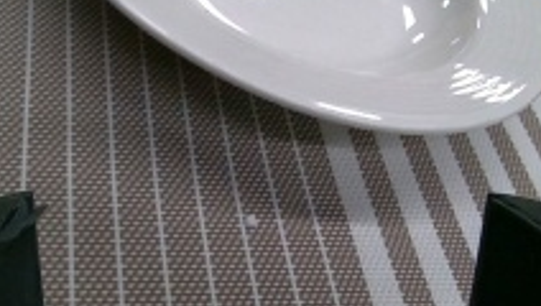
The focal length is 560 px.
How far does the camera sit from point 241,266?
159 millimetres

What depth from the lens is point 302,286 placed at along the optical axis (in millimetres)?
162

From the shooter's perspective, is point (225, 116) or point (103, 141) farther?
point (225, 116)

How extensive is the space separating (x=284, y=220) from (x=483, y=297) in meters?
0.086

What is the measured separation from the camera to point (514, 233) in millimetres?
87

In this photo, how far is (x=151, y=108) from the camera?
0.591 ft

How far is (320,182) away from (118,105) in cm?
7.1

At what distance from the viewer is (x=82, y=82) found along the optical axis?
176 mm

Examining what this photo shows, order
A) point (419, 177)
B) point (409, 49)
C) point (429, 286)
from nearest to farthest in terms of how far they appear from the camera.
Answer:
point (429, 286) < point (419, 177) < point (409, 49)

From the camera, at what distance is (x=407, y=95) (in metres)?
0.179

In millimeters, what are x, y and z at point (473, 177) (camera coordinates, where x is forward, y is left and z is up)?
(220, -76, -10)

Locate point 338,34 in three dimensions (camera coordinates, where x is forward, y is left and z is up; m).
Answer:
(0.231, -0.026, 0.047)

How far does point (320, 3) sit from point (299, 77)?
87 mm

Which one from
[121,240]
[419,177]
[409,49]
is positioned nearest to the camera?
[121,240]

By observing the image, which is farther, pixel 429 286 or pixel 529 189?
pixel 529 189

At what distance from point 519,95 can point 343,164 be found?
6.2 centimetres

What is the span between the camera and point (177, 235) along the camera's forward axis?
0.156 m

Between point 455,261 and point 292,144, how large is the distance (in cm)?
6.7

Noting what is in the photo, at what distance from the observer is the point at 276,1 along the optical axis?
230 millimetres

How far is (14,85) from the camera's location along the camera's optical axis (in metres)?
0.165

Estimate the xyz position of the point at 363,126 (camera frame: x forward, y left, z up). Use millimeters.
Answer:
(159, -25, 7)

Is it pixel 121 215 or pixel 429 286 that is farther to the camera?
pixel 429 286

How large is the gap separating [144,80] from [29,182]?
5.6 cm
